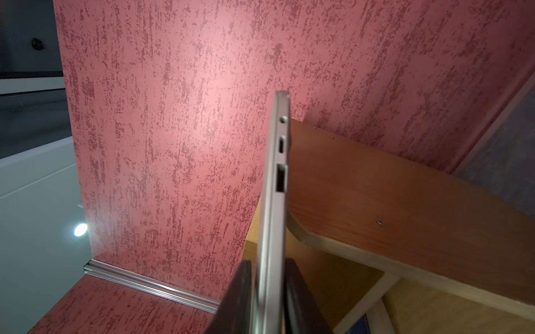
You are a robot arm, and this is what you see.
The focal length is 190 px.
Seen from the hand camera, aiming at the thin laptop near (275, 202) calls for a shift up.
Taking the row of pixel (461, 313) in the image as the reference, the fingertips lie above it.
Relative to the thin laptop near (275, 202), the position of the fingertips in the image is lower.
